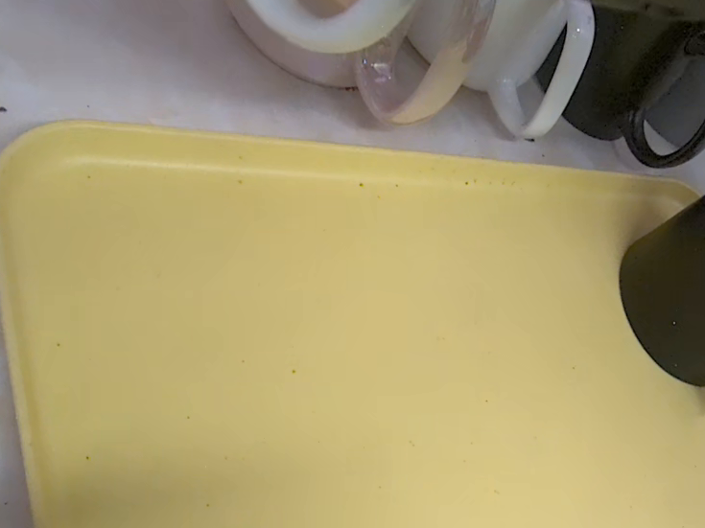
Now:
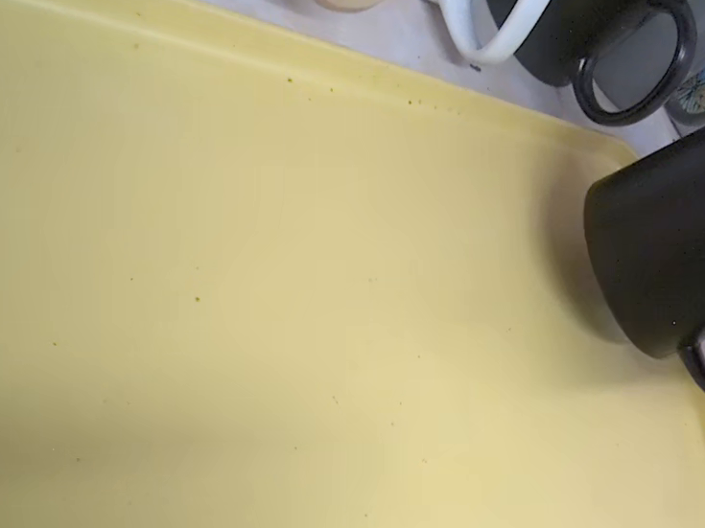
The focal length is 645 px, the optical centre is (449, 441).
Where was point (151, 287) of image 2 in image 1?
[257, 366]
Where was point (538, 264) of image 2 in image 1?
[600, 306]
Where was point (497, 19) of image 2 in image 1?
[542, 95]
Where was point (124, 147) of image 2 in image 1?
[233, 260]
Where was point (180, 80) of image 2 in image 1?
[274, 201]
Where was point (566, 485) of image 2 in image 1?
[641, 508]
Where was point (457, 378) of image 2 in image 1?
[524, 416]
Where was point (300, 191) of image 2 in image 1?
[375, 272]
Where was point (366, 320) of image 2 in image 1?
[437, 374]
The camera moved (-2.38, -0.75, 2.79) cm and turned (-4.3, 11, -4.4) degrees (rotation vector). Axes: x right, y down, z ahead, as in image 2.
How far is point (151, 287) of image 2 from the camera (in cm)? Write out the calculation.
In image 1: (257, 366)
Lens distortion: small, but non-square pixels can throw off triangulation
Depth ~ 18.9 cm
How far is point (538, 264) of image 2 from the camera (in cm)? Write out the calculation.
In image 1: (600, 306)
Lens distortion: small, but non-square pixels can throw off triangulation
Depth ~ 31.6 cm
